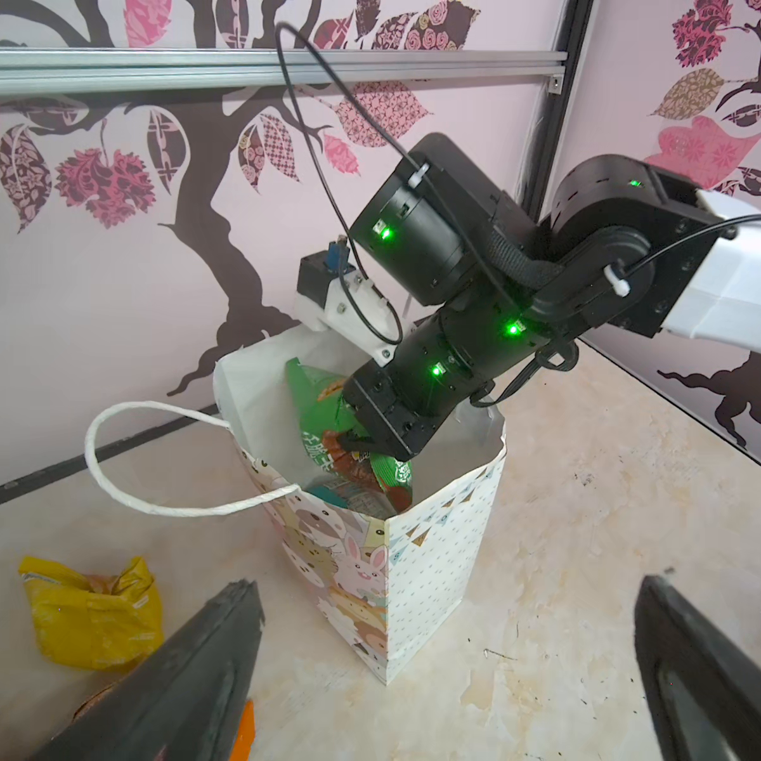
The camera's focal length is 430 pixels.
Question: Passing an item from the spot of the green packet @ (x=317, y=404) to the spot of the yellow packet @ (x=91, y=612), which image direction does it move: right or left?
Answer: Left

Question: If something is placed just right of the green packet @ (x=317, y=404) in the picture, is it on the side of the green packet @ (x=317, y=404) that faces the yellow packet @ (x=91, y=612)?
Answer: No

